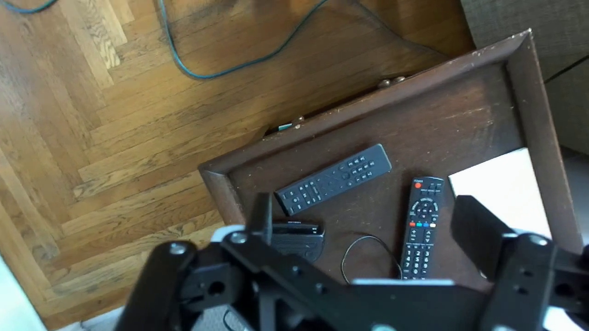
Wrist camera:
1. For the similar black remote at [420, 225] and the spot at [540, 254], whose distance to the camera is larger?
The similar black remote at [420, 225]
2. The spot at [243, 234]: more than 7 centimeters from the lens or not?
Yep
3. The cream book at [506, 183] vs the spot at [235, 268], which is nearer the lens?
The spot at [235, 268]
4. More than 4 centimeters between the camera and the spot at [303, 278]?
Yep
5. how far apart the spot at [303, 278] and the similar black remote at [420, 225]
~47.9 centimeters
